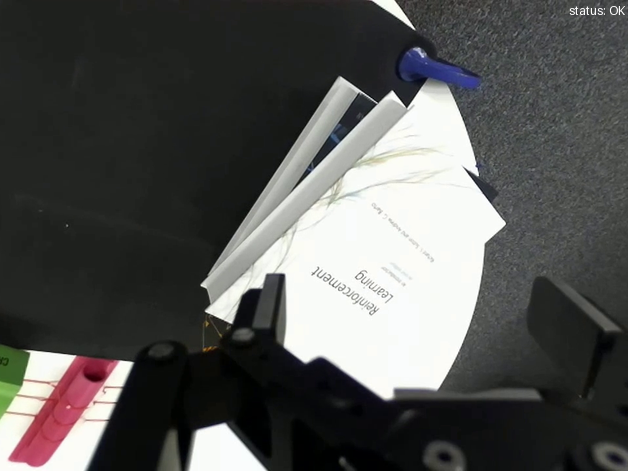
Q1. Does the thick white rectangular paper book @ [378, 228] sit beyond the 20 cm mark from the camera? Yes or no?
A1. Yes.

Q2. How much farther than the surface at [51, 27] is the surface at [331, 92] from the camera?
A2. 8.6 cm.

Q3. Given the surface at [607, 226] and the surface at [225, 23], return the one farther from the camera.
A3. The surface at [607, 226].

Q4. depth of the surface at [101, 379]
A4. 48.9 cm.

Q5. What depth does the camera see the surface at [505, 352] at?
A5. 223.1 cm.

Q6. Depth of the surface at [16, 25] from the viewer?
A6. 30.2 cm.

